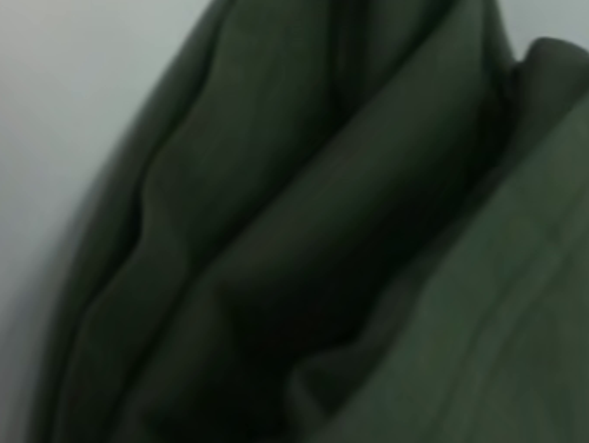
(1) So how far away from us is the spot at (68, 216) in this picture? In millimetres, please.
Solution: around 202 mm
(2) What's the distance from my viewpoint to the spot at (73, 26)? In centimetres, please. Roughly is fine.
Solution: around 22 cm
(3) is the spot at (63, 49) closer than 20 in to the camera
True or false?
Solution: true
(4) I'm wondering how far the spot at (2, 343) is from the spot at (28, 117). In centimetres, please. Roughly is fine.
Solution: around 4 cm
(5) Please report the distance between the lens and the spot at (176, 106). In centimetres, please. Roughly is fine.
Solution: around 24 cm
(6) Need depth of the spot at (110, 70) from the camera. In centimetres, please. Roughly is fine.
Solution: around 22 cm
